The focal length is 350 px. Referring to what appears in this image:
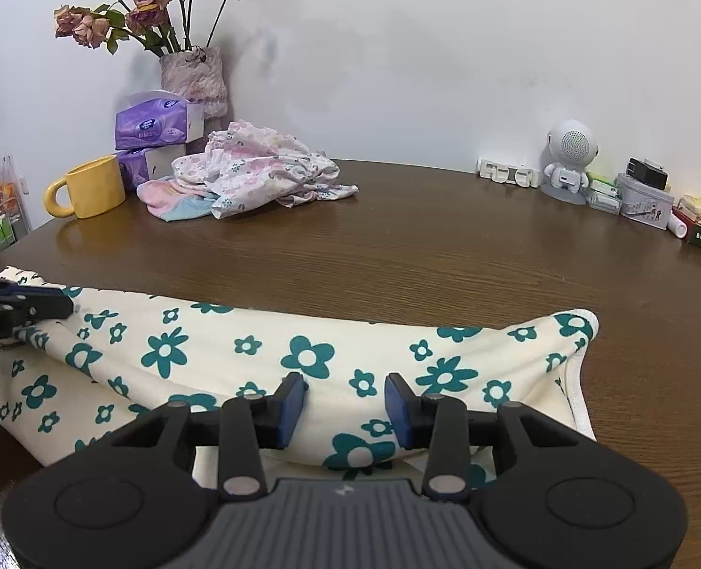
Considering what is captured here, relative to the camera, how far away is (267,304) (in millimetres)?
237

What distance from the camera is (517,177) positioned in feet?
1.666

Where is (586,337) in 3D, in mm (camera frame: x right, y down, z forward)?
(126, 27, 154)

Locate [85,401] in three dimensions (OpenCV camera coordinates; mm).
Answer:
(-141, 61, 140)

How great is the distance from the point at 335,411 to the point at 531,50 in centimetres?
61.0

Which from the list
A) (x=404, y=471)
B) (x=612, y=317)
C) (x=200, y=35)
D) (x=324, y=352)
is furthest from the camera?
(x=200, y=35)

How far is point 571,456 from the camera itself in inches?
2.20

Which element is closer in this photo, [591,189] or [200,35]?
[591,189]

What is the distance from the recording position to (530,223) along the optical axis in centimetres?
37.4

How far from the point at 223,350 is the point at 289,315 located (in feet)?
0.145

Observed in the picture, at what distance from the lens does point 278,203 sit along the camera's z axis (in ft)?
1.340

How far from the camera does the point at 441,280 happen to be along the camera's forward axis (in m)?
0.265

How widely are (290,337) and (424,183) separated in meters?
0.376

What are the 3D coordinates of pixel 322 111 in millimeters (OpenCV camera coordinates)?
(-51, -324, 599)

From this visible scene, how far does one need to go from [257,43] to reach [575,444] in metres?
0.745

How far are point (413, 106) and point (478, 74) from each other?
0.129 meters

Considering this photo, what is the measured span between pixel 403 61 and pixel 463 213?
0.325 meters

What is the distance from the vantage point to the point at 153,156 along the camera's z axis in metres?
0.481

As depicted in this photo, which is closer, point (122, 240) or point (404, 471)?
point (404, 471)

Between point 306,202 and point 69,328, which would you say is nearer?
point 69,328

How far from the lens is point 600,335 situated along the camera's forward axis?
0.205m

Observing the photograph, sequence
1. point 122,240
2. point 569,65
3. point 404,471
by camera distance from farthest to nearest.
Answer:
point 569,65 → point 122,240 → point 404,471

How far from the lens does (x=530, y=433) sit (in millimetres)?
77
